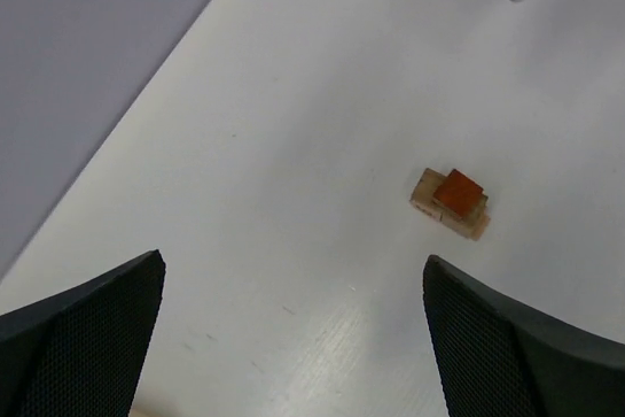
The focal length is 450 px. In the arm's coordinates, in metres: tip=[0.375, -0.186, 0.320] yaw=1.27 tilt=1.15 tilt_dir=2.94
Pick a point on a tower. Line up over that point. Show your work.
Tower: at (460, 194)
Where the gripper would land: (376, 305)
Error right in the image ≈ 0.078 m
Error up in the image ≈ 0.084 m
Image right, in the arm's axes = (cos(yaw), sin(yaw)) = (cos(1.27), sin(1.27)) = (0.296, 0.955)
Image up, in the arm's axes = (-sin(yaw), cos(yaw)) = (-0.955, 0.296)
Move = error right × image right + error up × image up = 0.078 × (0.296, 0.955) + 0.084 × (-0.955, 0.296) = (-0.057, 0.099) m
Target = tip + move = (0.375, -0.186) + (-0.057, 0.099) = (0.318, -0.087) m
Distance to move = √((-0.057)² + 0.099²) = 0.114 m
Lined up before moving (within 0.02 m)? 0.114 ≥ 0.02, so no
